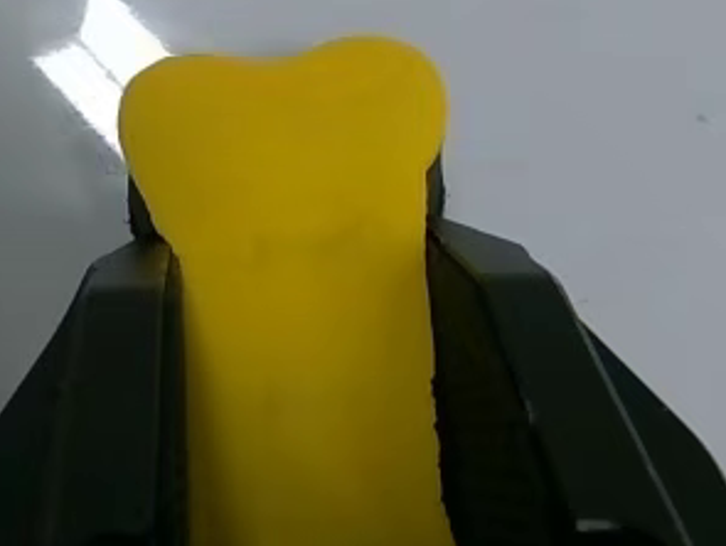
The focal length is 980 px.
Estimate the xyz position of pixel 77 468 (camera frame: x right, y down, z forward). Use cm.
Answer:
(-1.9, 1.3, 6.5)

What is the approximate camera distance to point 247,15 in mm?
112

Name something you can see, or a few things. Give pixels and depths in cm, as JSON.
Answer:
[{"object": "yellow eraser", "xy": [289, 138], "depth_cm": 9.7}]

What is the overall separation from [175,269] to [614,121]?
2.19 inches

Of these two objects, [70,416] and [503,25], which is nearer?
[70,416]

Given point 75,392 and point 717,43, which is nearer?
point 75,392

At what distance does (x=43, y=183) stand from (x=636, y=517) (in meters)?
0.07

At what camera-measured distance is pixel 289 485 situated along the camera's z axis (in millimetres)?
86

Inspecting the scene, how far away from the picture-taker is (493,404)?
0.08 meters

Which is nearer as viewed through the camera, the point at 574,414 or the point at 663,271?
the point at 574,414

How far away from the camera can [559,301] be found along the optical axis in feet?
0.28

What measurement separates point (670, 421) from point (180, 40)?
67 millimetres

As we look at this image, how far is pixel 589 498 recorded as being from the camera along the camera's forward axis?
6.8 cm

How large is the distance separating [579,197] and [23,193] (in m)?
0.06

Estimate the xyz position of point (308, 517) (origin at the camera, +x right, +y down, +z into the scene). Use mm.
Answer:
(-5, 21, 85)

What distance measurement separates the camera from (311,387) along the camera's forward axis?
0.291 feet

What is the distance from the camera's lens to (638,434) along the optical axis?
7.3 centimetres

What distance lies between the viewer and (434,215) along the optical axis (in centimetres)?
10.4
